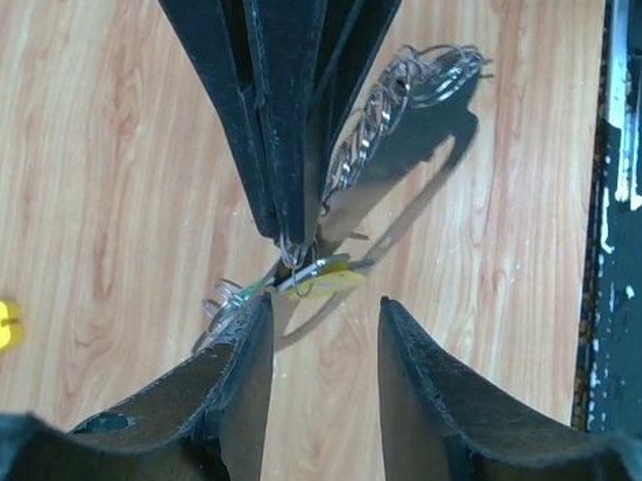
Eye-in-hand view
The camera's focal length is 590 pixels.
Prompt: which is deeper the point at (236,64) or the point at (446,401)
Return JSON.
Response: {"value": "point at (236,64)"}

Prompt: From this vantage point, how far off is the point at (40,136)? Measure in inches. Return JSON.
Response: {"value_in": 19.7}

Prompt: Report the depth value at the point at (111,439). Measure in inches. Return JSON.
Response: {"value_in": 2.6}

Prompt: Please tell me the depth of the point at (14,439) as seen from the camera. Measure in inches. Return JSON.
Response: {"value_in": 1.3}

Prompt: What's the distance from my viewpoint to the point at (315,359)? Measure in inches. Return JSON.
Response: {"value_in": 17.1}

